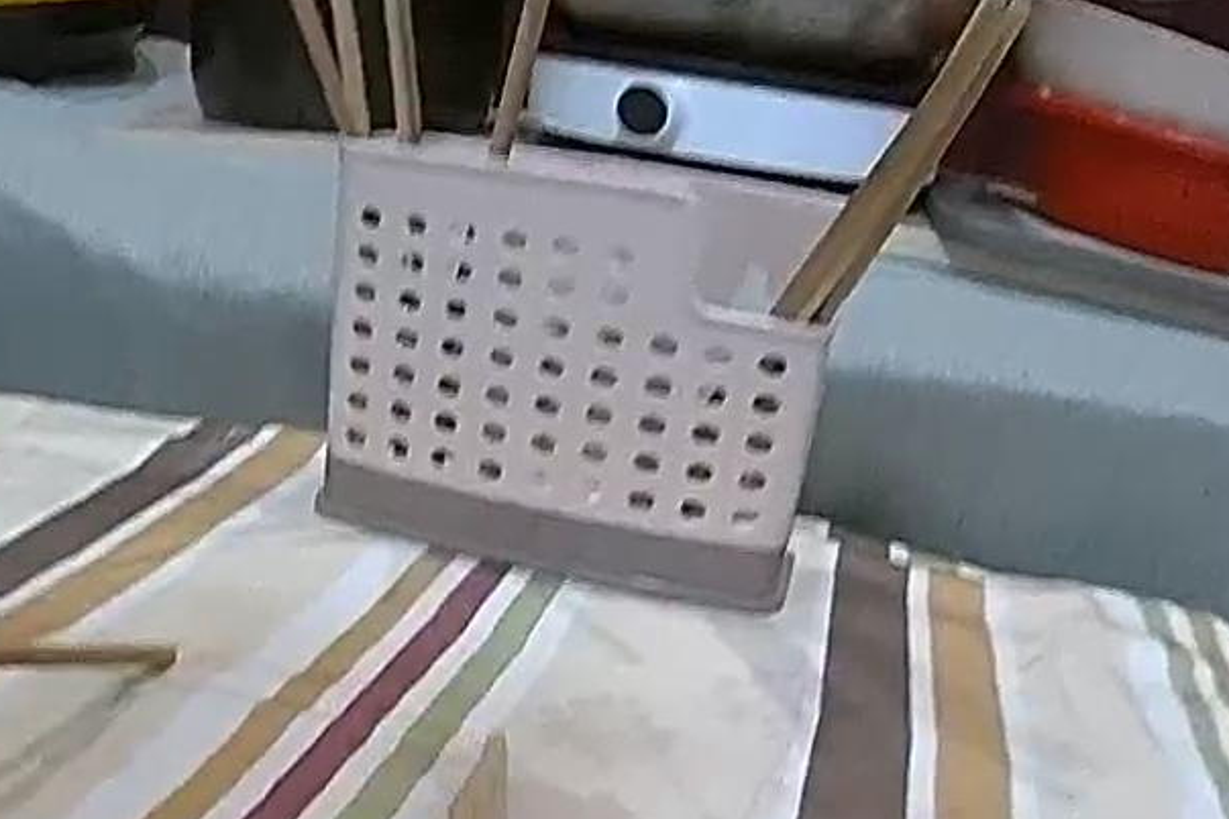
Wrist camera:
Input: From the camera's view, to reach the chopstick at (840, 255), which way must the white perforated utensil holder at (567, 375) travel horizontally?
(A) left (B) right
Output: B
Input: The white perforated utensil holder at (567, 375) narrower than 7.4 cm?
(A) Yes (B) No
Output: B
